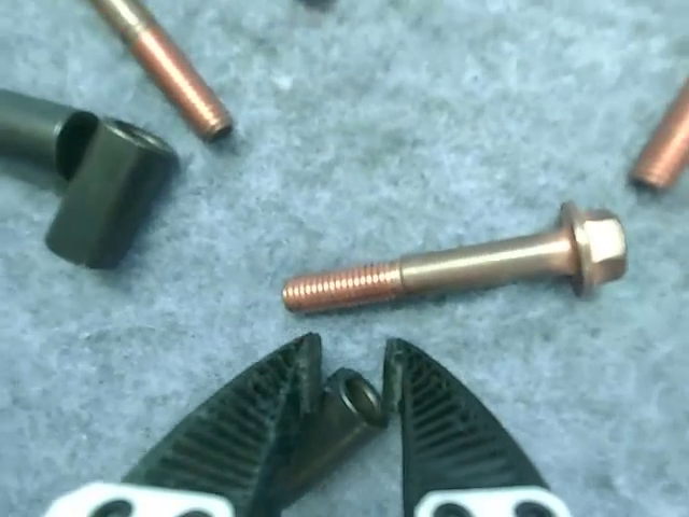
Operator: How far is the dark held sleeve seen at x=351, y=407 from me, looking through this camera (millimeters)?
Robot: 109 mm.
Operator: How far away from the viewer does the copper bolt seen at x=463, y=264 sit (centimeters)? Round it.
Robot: 11 cm.
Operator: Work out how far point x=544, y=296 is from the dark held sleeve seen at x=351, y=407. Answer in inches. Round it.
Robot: 2 in.
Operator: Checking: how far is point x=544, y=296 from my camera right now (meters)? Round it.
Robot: 0.11 m.
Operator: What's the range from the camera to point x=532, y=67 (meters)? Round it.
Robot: 0.11 m.
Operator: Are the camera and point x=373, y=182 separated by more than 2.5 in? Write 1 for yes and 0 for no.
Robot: 1
